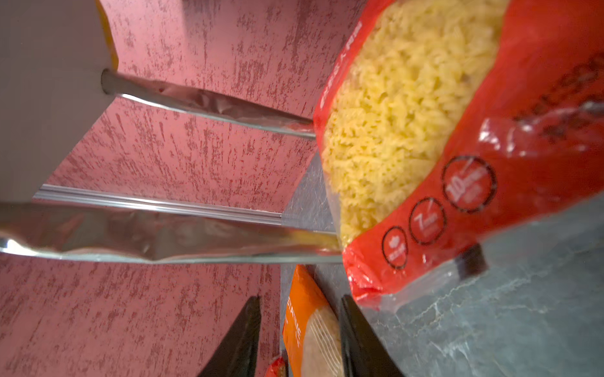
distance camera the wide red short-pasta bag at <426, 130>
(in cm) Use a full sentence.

From the lens, the wide red short-pasta bag at <426, 130> is about 11.3 centimetres away.

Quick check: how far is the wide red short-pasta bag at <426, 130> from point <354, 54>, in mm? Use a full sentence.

The distance from the wide red short-pasta bag at <426, 130> to point <354, 54> is 90 millimetres.

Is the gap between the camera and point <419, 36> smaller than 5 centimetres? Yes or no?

no

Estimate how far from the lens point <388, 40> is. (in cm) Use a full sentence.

Point <388, 40> is at a depth of 13.6 centimetres.

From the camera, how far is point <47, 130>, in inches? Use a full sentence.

Looking through the camera, point <47, 130> is about 6.2 inches away.

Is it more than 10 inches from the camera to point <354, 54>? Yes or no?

no

